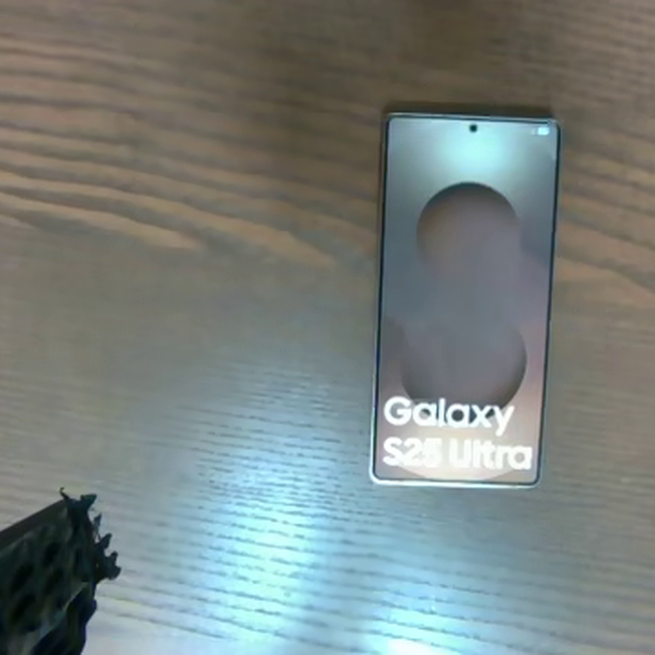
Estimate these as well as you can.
[INFO] the phone width across: 3.0in
[INFO] longest side of the phone: 6.4in
